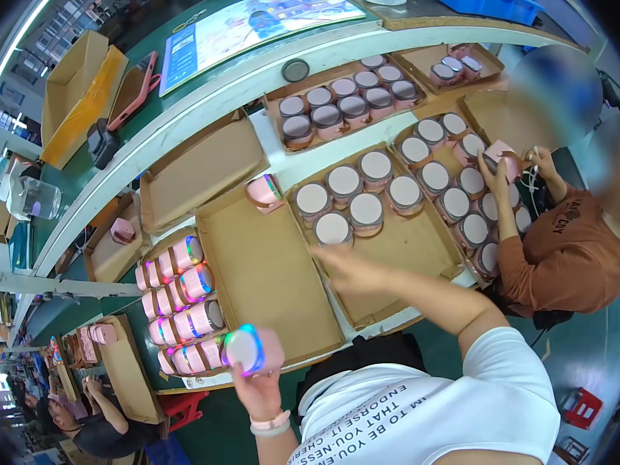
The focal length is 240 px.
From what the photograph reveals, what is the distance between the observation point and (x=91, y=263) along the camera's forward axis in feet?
2.70

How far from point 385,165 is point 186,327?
71.2 centimetres

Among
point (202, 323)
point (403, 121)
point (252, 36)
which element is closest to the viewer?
point (252, 36)

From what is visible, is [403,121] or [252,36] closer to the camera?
[252,36]

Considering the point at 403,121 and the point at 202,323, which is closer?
the point at 202,323

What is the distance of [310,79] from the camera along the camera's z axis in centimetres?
72.3

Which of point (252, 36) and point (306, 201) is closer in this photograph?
point (252, 36)

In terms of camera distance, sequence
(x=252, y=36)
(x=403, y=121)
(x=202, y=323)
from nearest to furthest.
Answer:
(x=252, y=36), (x=202, y=323), (x=403, y=121)

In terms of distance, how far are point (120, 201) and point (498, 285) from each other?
57.29 inches

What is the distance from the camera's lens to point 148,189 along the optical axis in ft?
2.67

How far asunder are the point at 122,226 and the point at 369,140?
0.95 m

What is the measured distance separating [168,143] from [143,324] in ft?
2.74

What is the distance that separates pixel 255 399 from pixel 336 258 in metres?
0.29

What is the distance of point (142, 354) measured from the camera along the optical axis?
0.69m

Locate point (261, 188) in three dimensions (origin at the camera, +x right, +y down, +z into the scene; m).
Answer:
(-0.131, -0.120, 0.632)

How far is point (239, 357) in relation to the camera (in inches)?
14.60

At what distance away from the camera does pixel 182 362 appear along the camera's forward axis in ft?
1.83

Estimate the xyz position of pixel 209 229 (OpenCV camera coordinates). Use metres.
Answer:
(-0.321, -0.010, 0.721)

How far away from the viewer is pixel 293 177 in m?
0.72

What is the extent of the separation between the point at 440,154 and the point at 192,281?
809mm

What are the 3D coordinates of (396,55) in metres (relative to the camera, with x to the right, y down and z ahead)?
(0.333, -0.673, 0.679)

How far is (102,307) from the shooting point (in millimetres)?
762

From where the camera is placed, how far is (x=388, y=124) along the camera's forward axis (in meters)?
0.69
